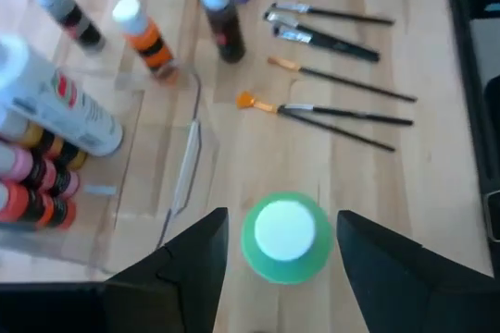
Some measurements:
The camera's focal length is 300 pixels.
(1) Would a line sliding down from the top of the photo reach the white bottle at pixel (11, 75) before the smooth white cap at pixel (285, 223)?
Solution: yes
(2) If we want the smooth white cap at pixel (285, 223) and the white bottle at pixel (11, 75) less likely to touch, which way should the white bottle at pixel (11, 75) be nudged sideways in the picture, right or left?
Solution: left
(3) Quick one: tapping the smooth white cap at pixel (285, 223) to move it farther from the white bottle at pixel (11, 75). right or left side, as seen in the image?
Solution: left
(4) If this scene were split into depth-ordered layers for compositing, would the layer for the smooth white cap at pixel (285, 223) sit above the layer for the white bottle at pixel (11, 75)?
Solution: yes
(5) If the true camera distance of the smooth white cap at pixel (285, 223) were mistakenly recorded as the distance of the white bottle at pixel (11, 75), would the recorded value for the white bottle at pixel (11, 75) be too high or too low?
Solution: too low
